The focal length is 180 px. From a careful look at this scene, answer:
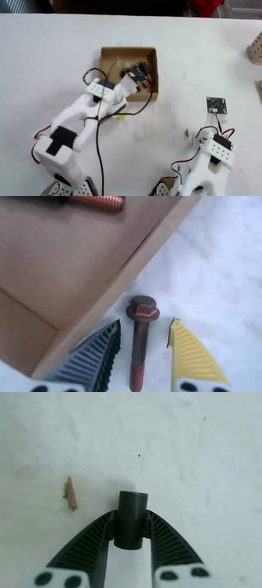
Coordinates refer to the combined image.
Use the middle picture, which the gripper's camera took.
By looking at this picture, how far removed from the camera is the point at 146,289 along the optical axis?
0.445ft

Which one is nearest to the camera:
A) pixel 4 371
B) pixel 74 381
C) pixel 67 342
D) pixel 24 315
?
pixel 74 381

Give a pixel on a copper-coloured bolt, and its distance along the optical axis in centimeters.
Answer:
[140,339], 12.9 centimeters

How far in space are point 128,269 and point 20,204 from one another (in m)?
0.096

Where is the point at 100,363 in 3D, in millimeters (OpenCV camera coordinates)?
(-15, 34, 92)

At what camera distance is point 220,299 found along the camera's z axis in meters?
0.130

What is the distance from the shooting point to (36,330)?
0.430 ft

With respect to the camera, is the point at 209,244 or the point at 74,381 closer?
the point at 74,381

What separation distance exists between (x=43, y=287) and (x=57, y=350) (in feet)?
0.191

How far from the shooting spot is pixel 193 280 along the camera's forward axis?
0.423 feet

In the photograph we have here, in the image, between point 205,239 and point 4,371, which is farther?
point 4,371

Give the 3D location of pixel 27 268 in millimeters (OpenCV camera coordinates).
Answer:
(-78, -20, 139)

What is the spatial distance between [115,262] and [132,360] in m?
0.076

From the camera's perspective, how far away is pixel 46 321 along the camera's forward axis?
0.148 m

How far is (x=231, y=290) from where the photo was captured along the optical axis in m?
0.128

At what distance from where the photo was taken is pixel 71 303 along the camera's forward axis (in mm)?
145

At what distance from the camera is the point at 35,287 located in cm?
14.2

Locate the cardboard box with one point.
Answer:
[122,273]

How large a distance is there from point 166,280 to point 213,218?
0.049m
